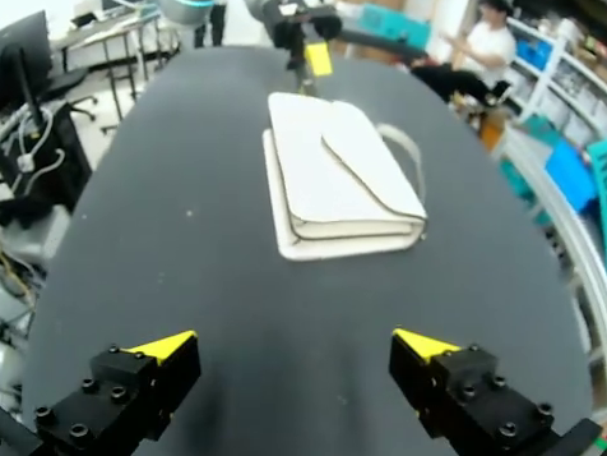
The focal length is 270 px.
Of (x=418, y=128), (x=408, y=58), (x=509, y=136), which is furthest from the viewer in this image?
(x=408, y=58)

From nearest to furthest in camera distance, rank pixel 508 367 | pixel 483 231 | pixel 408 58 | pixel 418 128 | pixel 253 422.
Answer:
pixel 253 422 < pixel 508 367 < pixel 483 231 < pixel 418 128 < pixel 408 58

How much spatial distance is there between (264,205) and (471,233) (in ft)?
0.851

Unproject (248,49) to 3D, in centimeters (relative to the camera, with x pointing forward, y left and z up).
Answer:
(61.1, 14.6, 48.7)

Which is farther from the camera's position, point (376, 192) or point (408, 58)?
point (408, 58)

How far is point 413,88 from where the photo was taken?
615mm

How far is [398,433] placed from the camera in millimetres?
155

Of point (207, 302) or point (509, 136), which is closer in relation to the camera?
point (207, 302)

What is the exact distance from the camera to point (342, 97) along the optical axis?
469 mm

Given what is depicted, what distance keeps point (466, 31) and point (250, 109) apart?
340.2cm

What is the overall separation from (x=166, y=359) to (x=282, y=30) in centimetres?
43.2

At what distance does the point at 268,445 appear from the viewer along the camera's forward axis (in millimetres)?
140

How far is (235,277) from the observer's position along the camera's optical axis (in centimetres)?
21.6

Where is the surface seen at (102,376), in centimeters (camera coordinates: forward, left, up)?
(5.7, 6.2, -4.6)

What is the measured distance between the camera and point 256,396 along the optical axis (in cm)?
16.2

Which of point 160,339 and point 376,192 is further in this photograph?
point 376,192

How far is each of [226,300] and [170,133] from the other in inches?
10.07

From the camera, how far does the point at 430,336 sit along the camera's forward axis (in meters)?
0.210

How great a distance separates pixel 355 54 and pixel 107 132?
2318 mm

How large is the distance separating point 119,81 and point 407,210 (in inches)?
118.70

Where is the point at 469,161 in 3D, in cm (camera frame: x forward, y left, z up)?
(42.2, -30.7, 12.3)

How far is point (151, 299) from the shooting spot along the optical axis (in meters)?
0.189

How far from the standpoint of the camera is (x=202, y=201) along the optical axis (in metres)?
0.260
